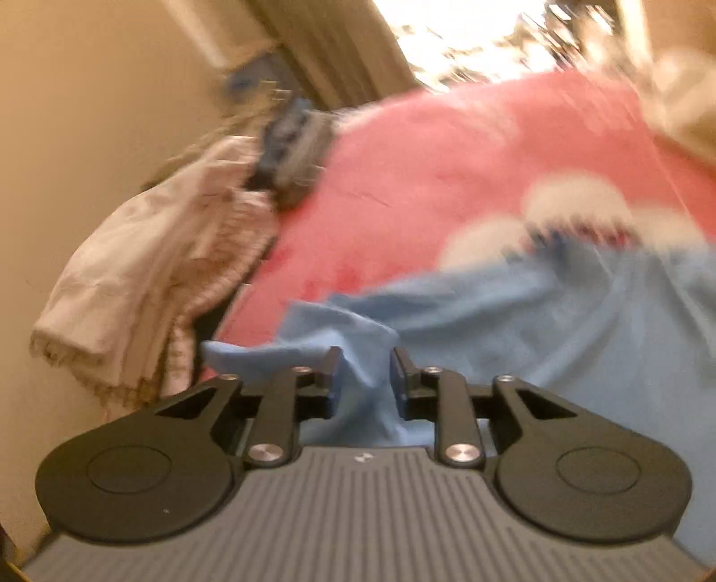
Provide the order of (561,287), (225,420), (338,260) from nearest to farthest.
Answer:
(225,420) → (561,287) → (338,260)

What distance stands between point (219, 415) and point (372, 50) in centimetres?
157.9

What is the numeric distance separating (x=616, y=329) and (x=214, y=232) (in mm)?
369

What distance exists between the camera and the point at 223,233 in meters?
0.351

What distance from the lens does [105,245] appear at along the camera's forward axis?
0.265 m

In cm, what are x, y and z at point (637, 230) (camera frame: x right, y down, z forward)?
(20.8, -3.9, 19.0)

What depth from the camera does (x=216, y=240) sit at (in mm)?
342

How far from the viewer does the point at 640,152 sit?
0.232 meters

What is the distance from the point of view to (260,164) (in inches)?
16.65

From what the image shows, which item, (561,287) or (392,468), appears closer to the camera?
(392,468)

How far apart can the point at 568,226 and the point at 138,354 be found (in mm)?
390

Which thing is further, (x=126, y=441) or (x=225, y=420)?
(x=225, y=420)

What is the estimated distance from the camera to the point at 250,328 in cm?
32.1

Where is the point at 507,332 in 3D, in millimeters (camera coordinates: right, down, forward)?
(90, 32, 197)

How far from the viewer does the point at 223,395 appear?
3.14 inches

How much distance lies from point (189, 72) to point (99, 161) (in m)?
0.604

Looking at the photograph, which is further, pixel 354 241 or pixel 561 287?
pixel 354 241

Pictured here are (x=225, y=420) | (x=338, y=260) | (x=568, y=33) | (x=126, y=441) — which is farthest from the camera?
(x=568, y=33)

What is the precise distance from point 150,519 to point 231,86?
1688 millimetres

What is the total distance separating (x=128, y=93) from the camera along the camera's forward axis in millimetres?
909

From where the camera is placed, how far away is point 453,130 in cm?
40.4

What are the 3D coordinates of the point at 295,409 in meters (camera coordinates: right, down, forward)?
(-0.017, 0.032, 0.077)

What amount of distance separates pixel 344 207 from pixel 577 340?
29.9 cm
